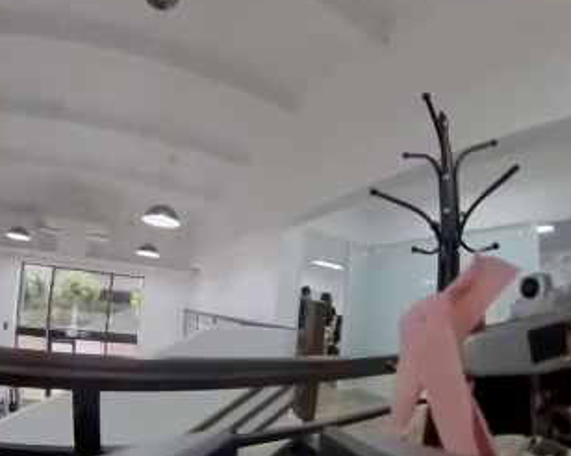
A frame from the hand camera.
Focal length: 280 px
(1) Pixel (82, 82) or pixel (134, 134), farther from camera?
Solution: It's pixel (134, 134).
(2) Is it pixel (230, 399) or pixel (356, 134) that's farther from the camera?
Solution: Pixel (356, 134).
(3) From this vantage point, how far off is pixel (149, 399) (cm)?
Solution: About 172 centimetres.
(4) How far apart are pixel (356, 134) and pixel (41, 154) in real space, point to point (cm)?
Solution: About 539 centimetres.
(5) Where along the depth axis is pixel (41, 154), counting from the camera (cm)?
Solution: I'd say 427 centimetres.
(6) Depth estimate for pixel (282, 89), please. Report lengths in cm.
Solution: Looks like 344 centimetres.
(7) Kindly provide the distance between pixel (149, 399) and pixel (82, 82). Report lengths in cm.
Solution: My estimate is 384 centimetres.
